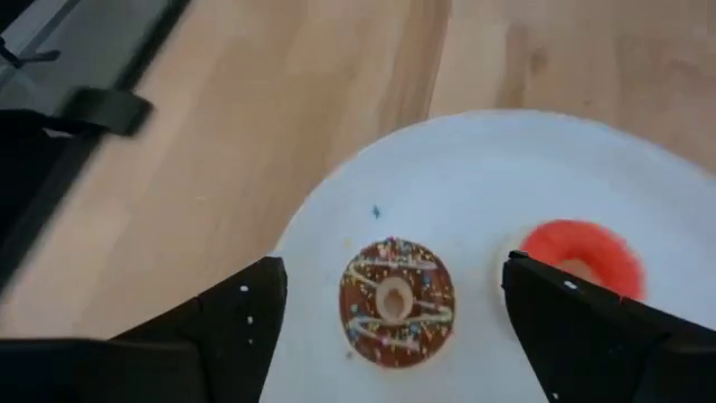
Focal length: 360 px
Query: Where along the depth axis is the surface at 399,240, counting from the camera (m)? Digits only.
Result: 0.145
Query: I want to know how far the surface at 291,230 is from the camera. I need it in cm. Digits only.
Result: 14.8
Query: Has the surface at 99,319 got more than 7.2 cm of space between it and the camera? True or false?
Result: true
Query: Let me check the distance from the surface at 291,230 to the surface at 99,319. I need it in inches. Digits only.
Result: 3.9
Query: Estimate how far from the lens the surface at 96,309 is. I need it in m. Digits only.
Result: 0.164
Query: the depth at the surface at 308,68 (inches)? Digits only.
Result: 8.4
